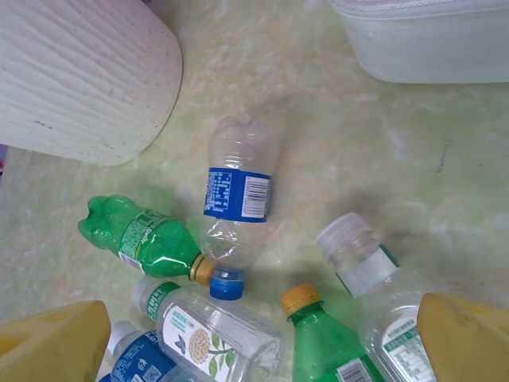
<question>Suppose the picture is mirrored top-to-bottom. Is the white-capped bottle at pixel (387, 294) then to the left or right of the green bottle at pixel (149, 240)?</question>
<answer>right</answer>
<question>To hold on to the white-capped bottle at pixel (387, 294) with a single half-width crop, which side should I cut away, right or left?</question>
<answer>left</answer>
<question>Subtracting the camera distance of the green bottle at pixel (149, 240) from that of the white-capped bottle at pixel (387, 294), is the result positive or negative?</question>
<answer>negative</answer>
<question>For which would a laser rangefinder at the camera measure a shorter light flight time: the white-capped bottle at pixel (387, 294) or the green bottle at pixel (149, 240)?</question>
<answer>the white-capped bottle</answer>
